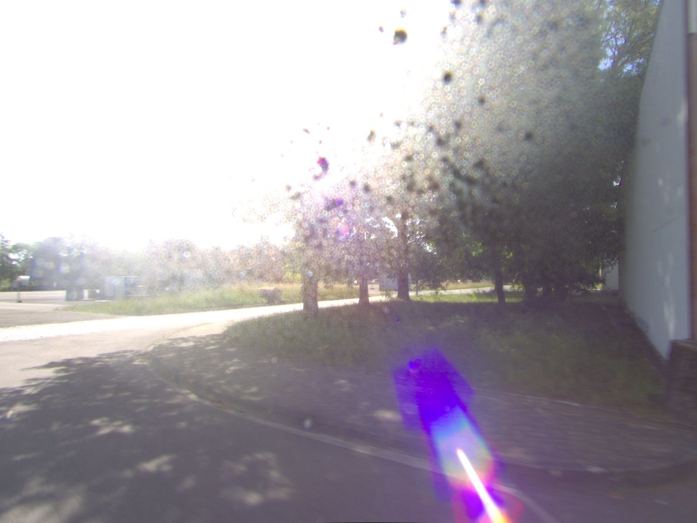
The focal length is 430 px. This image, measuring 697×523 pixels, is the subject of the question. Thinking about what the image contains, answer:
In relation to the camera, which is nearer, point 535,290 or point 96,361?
point 96,361

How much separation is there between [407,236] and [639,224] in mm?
12526

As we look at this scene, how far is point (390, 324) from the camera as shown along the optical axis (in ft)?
36.3

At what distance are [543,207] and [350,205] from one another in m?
6.12

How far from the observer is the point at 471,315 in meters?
14.3

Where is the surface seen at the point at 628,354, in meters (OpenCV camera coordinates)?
(4.77, 1.52, 7.00)

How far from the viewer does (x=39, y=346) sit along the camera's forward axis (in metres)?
10.9

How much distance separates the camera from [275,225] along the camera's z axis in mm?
15620

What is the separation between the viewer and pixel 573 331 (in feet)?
31.1

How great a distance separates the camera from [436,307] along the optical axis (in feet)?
62.3

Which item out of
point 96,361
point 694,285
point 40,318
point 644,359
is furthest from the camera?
point 40,318

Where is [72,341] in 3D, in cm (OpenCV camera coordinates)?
(-741, 206, 1190)

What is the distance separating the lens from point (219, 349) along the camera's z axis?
352 inches

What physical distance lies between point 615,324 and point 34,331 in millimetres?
17515

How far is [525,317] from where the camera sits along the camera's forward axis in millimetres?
13178

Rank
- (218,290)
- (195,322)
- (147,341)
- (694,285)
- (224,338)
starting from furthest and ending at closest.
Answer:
1. (218,290)
2. (195,322)
3. (147,341)
4. (224,338)
5. (694,285)

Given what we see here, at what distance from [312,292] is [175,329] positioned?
4.82 m

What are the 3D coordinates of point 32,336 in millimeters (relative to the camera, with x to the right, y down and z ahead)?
(-9143, 2103, 12895)

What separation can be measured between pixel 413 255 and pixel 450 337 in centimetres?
1511

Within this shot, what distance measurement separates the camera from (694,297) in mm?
4618

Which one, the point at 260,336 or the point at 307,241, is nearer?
the point at 260,336

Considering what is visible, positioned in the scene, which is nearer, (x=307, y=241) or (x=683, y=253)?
(x=683, y=253)

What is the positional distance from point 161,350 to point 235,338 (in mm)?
1550
